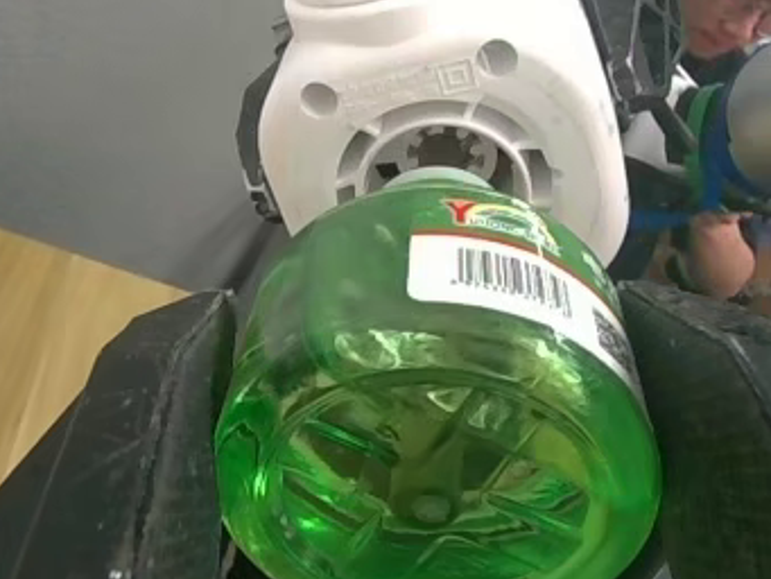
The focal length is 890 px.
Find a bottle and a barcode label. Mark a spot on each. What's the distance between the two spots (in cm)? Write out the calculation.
Bottle: pixel (437, 451), depth ≈ 8.5 cm
Barcode label: pixel (462, 270), depth ≈ 8.5 cm
Difference in the image plane ≈ 1.7 cm
Depth difference = 8.5 − 8.5 = 0.0 cm
Straight-line distance = √(difference in the image plane² + depth difference²) = √(1.7² + 0.0²) = 1.7 cm
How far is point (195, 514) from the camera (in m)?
0.076
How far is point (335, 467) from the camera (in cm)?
8.8
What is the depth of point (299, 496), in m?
0.090
